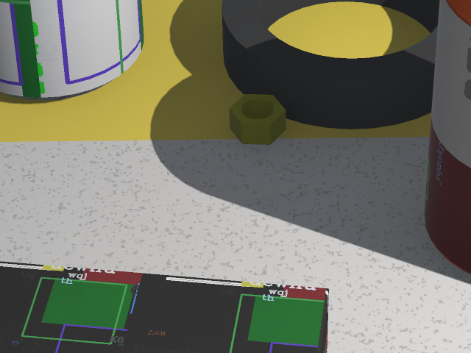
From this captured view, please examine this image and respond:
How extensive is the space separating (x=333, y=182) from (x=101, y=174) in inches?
3.49

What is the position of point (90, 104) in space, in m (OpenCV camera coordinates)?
(-0.059, -0.029, 0.676)

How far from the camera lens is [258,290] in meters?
0.52

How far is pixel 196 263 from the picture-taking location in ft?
1.97

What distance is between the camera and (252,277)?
59.5cm

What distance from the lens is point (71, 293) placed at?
52.5 cm

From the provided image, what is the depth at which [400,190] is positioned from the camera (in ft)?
2.07

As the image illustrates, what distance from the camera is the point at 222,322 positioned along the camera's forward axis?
0.51 metres

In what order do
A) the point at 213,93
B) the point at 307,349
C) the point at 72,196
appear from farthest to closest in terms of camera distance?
1. the point at 213,93
2. the point at 72,196
3. the point at 307,349

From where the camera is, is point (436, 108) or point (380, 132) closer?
point (436, 108)

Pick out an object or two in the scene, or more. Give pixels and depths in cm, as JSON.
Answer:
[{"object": "nut", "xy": [257, 119], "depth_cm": 64.9}]

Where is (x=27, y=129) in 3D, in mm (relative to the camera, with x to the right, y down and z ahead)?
(-83, -19, 664)

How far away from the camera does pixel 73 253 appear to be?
60.7 cm

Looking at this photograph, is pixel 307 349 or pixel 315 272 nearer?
pixel 307 349

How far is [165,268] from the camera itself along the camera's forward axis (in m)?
0.60

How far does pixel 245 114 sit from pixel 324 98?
0.106ft

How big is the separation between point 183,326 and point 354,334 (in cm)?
8.3

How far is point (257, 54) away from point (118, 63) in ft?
0.19
